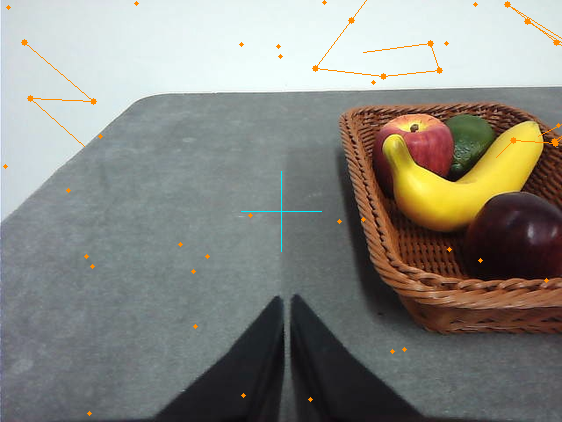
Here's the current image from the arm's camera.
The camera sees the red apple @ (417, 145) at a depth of 33.3 centimeters.
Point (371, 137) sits 42.1 centimeters from the camera.
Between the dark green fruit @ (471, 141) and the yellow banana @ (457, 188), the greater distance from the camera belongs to the dark green fruit.
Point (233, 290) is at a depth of 29.1 centimeters.
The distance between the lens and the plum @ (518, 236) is 24.7 centimeters.
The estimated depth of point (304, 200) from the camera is 39.3 centimeters.
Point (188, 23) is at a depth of 63.2 centimeters.
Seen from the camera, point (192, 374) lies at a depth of 23.4 centimeters.
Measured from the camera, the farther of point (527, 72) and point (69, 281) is point (527, 72).
